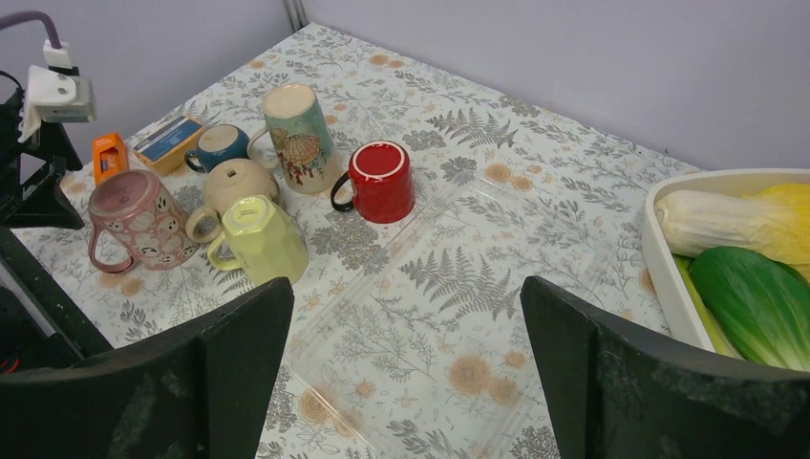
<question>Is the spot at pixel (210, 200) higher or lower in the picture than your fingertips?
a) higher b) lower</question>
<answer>a)</answer>
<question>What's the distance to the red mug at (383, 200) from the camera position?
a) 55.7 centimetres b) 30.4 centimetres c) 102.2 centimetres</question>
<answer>a)</answer>
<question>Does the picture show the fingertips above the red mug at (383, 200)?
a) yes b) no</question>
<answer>b)</answer>
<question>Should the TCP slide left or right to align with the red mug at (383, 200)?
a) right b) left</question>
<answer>b)</answer>
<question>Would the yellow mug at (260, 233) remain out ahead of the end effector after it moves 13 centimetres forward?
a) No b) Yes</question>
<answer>b)</answer>
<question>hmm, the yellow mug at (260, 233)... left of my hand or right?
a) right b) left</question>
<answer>b)</answer>
